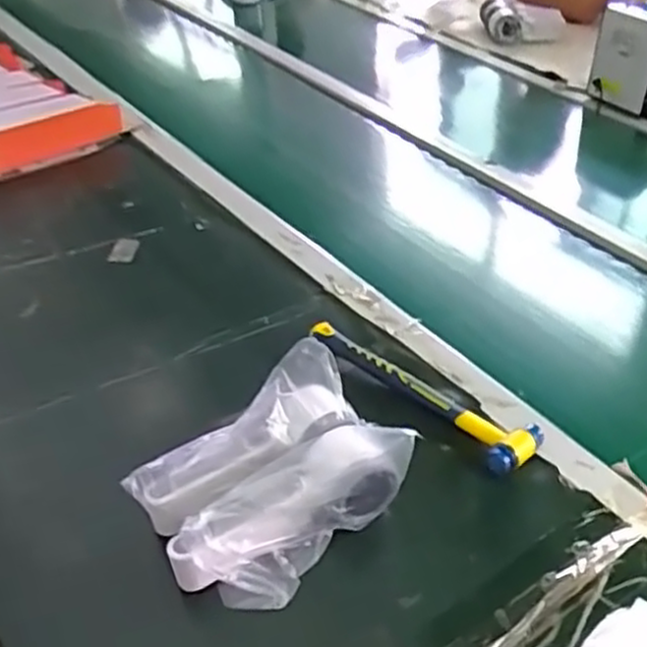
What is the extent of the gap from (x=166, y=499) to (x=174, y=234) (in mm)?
457

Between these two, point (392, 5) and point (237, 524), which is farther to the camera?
point (392, 5)

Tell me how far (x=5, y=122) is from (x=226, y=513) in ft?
2.454

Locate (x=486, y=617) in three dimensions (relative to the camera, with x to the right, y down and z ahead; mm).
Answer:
(112, 203, 493)

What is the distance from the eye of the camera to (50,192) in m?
1.033

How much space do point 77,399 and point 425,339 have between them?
32.4 centimetres

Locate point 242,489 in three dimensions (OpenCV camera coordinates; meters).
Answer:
(-0.053, 0.116, 0.525)

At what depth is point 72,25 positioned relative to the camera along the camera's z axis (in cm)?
166.9

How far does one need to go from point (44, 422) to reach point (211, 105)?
4.113 ft

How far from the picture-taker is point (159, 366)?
0.730 meters

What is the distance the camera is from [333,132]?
173.0 centimetres

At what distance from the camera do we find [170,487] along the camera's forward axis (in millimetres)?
546

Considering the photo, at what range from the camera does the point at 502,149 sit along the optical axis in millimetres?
2281

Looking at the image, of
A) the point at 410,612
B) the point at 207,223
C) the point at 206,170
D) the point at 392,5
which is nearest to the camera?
the point at 410,612

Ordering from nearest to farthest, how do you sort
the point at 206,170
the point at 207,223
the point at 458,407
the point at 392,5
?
1. the point at 458,407
2. the point at 207,223
3. the point at 206,170
4. the point at 392,5

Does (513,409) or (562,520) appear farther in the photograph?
(513,409)

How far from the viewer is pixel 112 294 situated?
0.822 metres

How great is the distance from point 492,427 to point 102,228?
0.542 meters

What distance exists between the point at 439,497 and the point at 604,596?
158 millimetres

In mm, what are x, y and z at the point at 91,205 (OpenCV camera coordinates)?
(-269, -135, 982)

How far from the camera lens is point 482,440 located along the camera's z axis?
0.617 metres

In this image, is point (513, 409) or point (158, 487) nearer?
point (158, 487)

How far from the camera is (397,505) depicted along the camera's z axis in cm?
60.6
